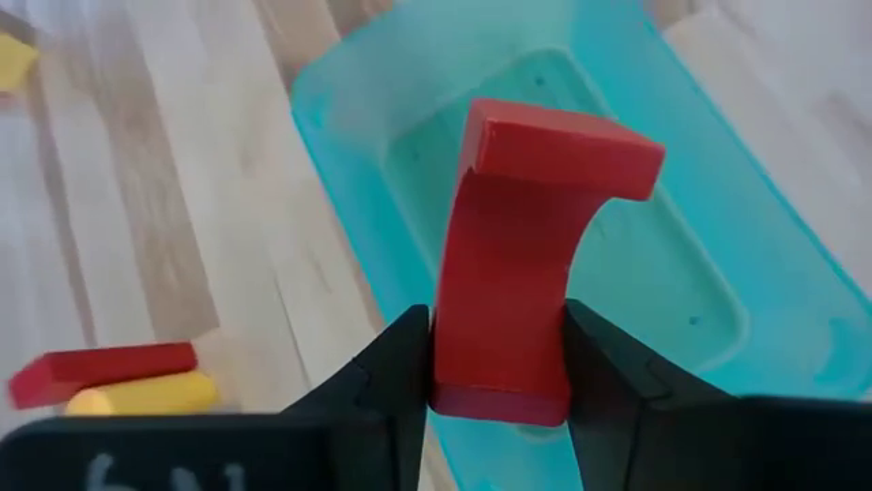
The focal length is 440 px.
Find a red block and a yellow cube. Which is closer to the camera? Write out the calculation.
Red block: at (549, 161), depth ~ 7.4 cm
Yellow cube: at (19, 53), depth ~ 32.1 cm
Comparison: 7.4 < 32.1
Answer: red block
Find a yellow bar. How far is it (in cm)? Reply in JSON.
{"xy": [183, 393], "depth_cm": 22.3}
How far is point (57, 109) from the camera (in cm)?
31.6
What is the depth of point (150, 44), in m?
0.298
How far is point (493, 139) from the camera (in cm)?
7.3
